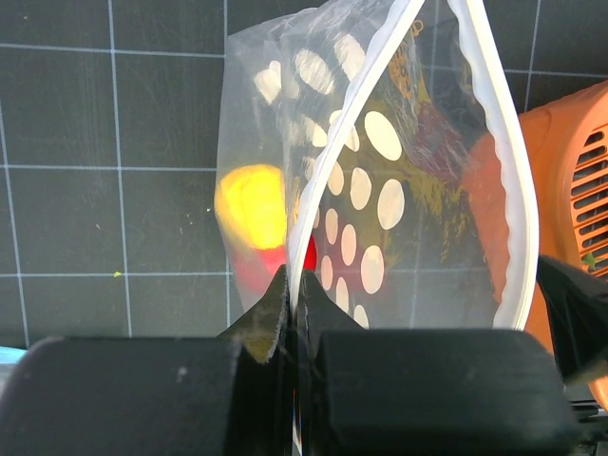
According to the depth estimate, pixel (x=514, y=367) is 32 mm from the camera.
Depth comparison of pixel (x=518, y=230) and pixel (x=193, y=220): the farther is pixel (x=193, y=220).
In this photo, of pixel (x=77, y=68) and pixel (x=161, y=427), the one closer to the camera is pixel (x=161, y=427).
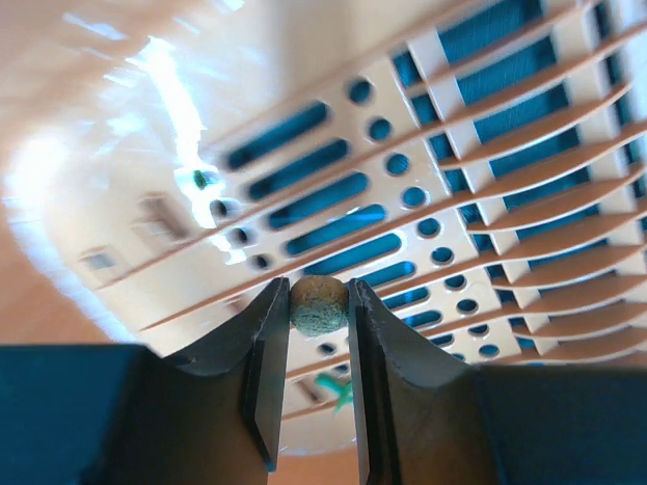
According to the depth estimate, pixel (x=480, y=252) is 178 mm from the camera.
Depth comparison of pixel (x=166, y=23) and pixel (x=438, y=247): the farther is pixel (x=438, y=247).
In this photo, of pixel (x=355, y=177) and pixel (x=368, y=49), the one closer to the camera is pixel (x=368, y=49).
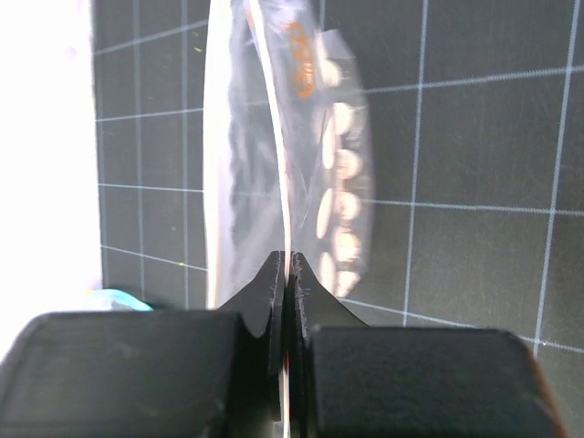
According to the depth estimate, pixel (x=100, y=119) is 594 mm from the camera.
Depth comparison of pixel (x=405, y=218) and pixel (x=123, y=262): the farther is pixel (x=123, y=262).
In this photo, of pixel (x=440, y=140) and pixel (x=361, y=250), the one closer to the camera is pixel (x=440, y=140).
